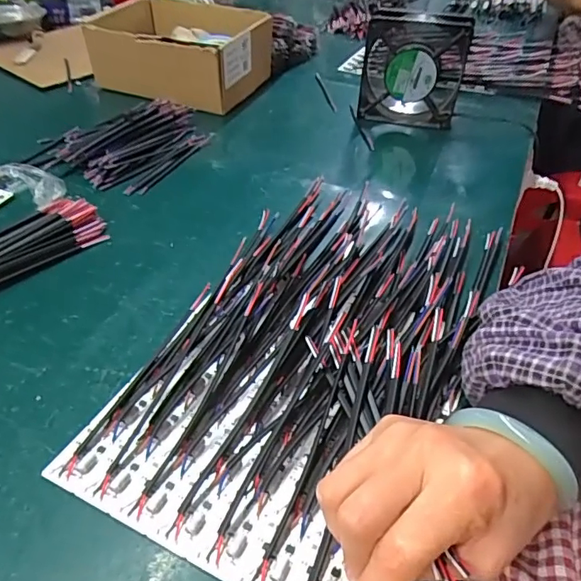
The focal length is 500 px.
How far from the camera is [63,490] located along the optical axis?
0.27 m

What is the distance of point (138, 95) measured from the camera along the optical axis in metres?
0.75

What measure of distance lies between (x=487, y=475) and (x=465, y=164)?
48.7cm

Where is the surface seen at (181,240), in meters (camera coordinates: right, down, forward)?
(-0.104, -0.047, 0.470)

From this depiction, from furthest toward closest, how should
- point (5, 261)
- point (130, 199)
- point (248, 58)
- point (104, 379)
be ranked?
point (248, 58)
point (130, 199)
point (5, 261)
point (104, 379)

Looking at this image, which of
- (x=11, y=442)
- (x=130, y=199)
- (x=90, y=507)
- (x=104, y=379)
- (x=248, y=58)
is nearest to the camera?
(x=90, y=507)

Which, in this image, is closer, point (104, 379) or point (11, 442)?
point (11, 442)

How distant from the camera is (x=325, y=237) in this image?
0.47m

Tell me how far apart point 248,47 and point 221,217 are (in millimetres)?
334

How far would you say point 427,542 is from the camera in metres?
0.20

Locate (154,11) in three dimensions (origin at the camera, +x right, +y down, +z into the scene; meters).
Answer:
(-0.217, -0.441, 0.811)

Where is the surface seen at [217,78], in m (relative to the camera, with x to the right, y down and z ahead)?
(-0.100, -0.284, 0.688)

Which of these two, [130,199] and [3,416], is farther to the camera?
[130,199]

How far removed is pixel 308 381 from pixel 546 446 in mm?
138

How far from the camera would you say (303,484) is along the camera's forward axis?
0.28 meters

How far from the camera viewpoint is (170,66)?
0.68 metres

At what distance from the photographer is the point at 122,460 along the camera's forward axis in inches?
11.33

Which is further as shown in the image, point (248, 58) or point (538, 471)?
point (248, 58)

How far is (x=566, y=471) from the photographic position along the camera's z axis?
0.24 metres

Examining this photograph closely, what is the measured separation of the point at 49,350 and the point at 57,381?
0.03 metres

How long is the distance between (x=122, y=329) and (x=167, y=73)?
0.46m

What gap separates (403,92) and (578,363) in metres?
0.49

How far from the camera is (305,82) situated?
0.81 m
